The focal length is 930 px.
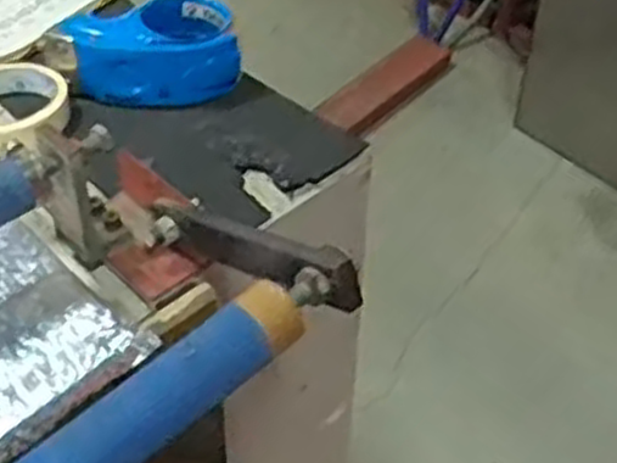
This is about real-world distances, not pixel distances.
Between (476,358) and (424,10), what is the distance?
0.963m

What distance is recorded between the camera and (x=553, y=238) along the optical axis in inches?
66.89

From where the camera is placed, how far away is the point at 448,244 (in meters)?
1.705

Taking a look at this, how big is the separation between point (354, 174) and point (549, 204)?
108.6cm

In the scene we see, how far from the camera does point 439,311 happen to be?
1.426m

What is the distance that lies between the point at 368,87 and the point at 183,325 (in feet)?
4.661

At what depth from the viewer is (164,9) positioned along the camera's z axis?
802mm

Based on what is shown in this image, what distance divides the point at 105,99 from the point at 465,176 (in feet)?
4.114

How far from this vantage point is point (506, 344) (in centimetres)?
146.5

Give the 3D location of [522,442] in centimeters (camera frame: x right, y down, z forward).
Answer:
(29.6, 29.2, 137.9)

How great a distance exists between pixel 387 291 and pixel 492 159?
59.8 cm

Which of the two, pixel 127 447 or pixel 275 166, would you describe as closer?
pixel 127 447

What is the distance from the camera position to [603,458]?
1.364 meters

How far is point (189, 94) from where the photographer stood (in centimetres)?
75.1

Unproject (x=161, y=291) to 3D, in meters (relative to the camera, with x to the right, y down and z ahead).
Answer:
(-0.098, 0.040, 0.623)

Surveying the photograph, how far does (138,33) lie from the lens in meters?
0.737

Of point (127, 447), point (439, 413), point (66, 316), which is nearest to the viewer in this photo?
point (127, 447)

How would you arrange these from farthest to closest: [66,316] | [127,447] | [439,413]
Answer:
[439,413]
[66,316]
[127,447]

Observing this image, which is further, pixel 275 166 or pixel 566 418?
pixel 566 418

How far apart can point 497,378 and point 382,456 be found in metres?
0.204

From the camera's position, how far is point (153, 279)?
62.6 centimetres

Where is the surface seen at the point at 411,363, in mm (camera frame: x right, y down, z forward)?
(146, 188, 1393)
